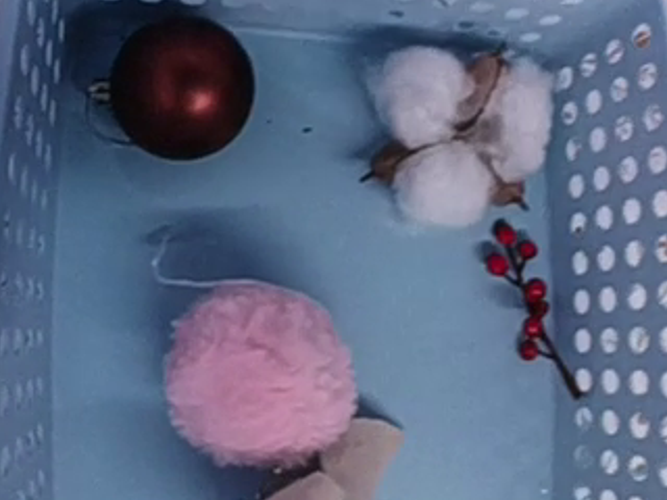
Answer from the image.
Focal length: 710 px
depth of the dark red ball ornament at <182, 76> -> Relative to the camera, the dark red ball ornament at <182, 76> sits at a depth of 0.216 m.
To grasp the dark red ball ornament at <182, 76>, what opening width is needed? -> To grasp the dark red ball ornament at <182, 76>, the gripper must open about 0.047 m.
